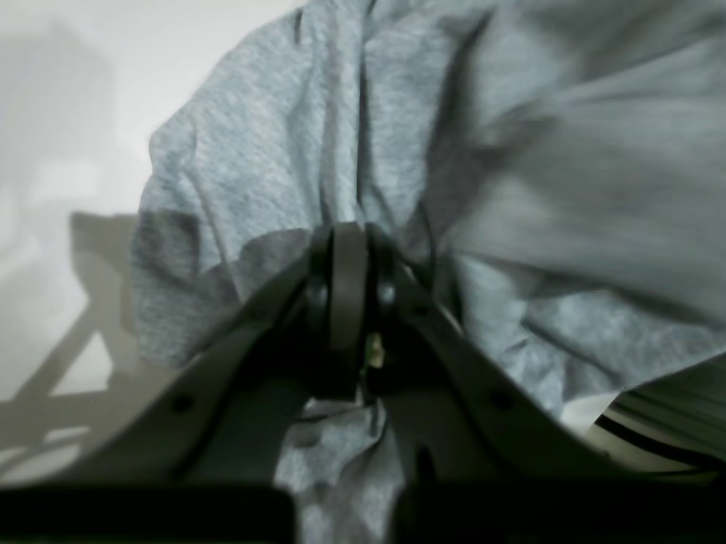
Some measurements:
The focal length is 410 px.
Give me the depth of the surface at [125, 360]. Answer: Roughly 15.5 cm.
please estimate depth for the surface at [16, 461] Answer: Roughly 14.5 cm.
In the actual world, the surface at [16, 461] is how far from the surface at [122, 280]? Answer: Roughly 7.9 cm.
